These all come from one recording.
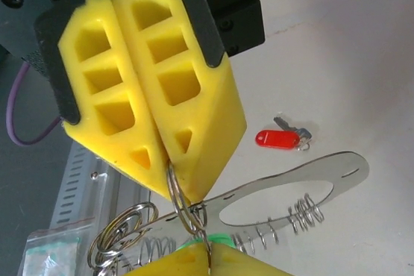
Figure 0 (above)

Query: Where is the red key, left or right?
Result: right
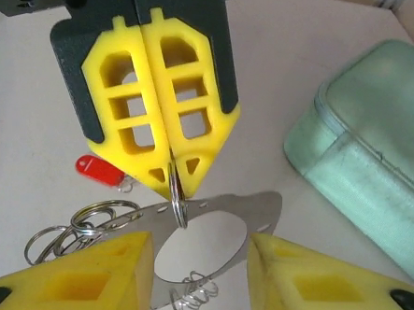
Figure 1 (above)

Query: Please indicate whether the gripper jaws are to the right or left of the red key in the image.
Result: right
